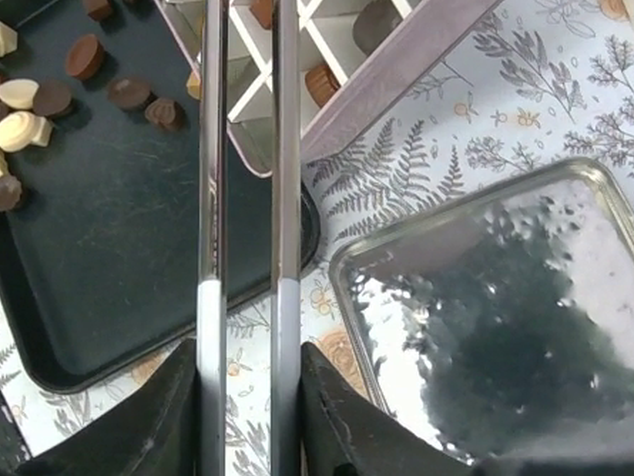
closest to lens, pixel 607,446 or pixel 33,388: pixel 607,446
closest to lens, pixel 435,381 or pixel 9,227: pixel 435,381
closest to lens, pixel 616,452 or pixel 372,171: pixel 616,452
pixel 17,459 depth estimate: 43.3 cm
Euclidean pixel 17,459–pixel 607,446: 40.2 cm
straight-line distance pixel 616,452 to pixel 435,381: 10.9 cm
